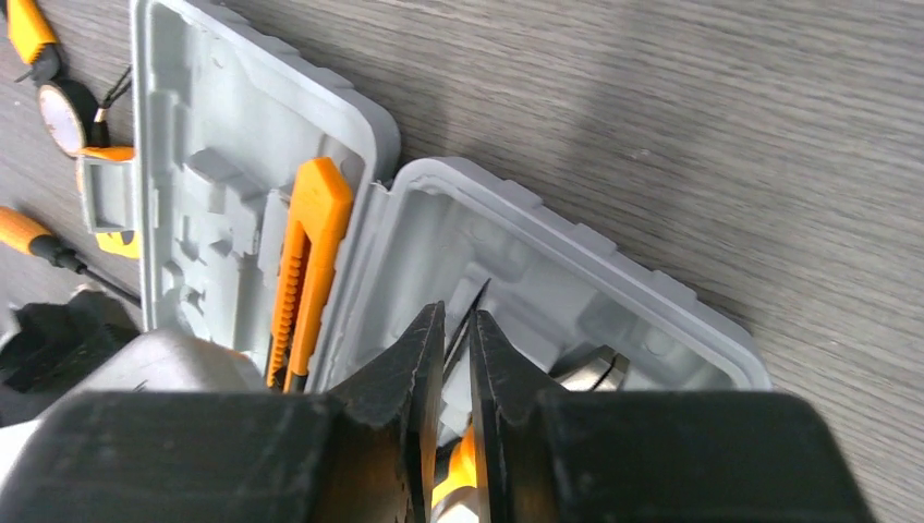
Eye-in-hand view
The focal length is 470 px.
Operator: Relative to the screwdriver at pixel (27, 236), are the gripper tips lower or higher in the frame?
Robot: Lower
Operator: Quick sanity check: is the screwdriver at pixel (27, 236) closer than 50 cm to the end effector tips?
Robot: Yes
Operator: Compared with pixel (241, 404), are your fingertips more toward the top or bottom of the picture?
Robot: Top
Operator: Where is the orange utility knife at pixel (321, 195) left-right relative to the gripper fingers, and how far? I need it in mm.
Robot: left: 47
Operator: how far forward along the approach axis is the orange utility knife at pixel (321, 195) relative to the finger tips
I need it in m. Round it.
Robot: 0.04
